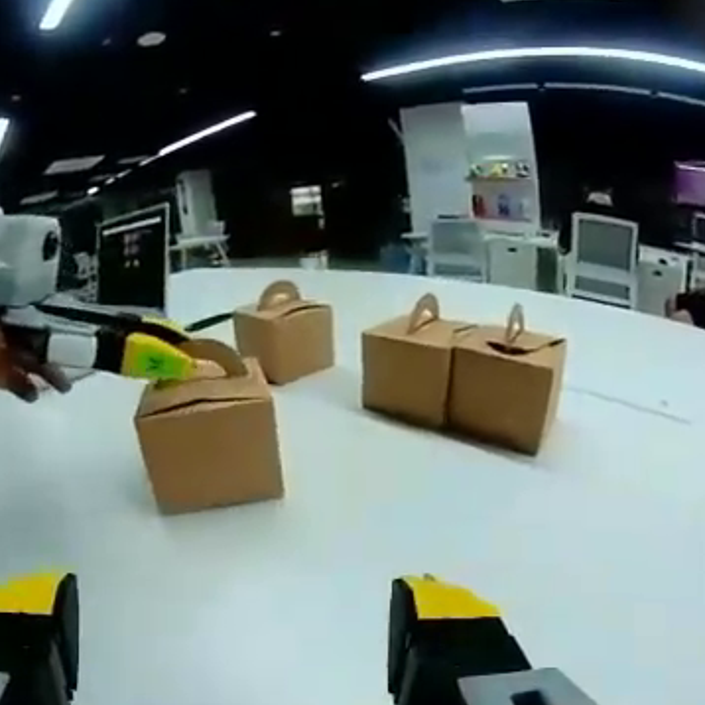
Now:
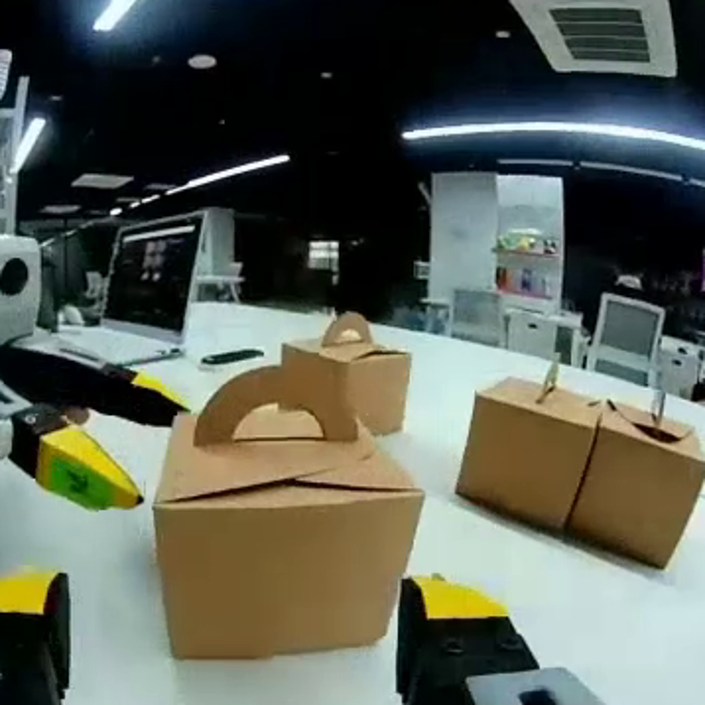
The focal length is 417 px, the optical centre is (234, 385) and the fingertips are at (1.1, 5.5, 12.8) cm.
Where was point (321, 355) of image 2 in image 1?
[256, 317]
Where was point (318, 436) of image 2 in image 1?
[223, 375]
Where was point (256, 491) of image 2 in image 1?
[184, 407]
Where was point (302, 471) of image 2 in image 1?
[207, 394]
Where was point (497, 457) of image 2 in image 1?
[382, 378]
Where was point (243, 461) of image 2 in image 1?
[179, 394]
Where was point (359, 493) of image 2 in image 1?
[235, 401]
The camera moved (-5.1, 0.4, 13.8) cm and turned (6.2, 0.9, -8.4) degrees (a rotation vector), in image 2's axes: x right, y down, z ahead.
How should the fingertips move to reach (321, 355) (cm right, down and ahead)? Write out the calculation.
Match in image 1: (256, 317)
Lens distortion: small
Without the rotation = (256, 317) rotated by (-6.2, -0.9, 8.4) degrees = (256, 366)
Shift in x = 256 − 321 = -65 px
Pixels from centre = 256 − 234 = 22 px
Depth = (focal length × move right − pixels from centre × move ahead) ÷ shift = (417 × (-5.1) − 22 × 13.8) ÷ (-65) = (-2126.7 − 303.6) ÷ (-65) = -2430.3 ÷ (-65) = 37.4 cm
Right of the camera ≈ 8.0 cm
Down from the camera ≈ -2.7 cm
From the fingertips = (right, down, depth) − fingertips = (8.0, -2.7, 37.4) − (1.1, 5.5, 12.8) = (6.9, -8.2, 24.6) cm
Is that point where the fingertips would close? no
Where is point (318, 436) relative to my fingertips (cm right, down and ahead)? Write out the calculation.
Match in image 1: (223, 375)
Lens distortion: small
Without the rotation = (223, 375) rotated by (-6.2, -0.9, 8.4) degrees = (215, 418)
Shift in x = 215 − 318 = -103 px
Pixels from centre = 215 − 234 = -19 px
Depth = (focal length × move right − pixels from centre × move ahead) ÷ shift = (417 × (-5.1) − (-19) × 13.8) ÷ (-103) = (-2126.7 − (-262.2)) ÷ (-103) = -1864.5 ÷ (-103) = 18.1 cm
Right of the camera = (x − centre x) × depth ÷ focal length = (318 − 234) × 18.1 ÷ 417 = 3.6 cm
Down from the camera = (y − centre y) × depth ÷ focal length = (436 − 385) × 18.1 ÷ 417 = 2.2 cm
From the fingertips = (right, down, depth) − fingertips = (3.6, 2.2, 18.1) − (1.1, 5.5, 12.8) = (2.5, -3.3, 5.3) cm
Is that point where the fingertips would close? no
